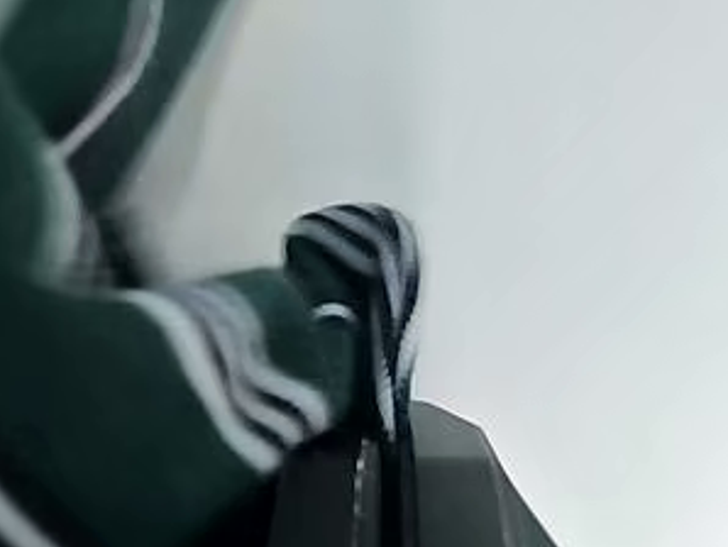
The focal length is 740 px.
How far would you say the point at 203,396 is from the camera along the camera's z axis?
7.1 centimetres

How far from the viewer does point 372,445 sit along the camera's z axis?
7.1cm

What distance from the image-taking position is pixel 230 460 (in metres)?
0.07

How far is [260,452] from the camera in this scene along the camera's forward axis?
69 millimetres

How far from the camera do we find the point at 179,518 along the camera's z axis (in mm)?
63
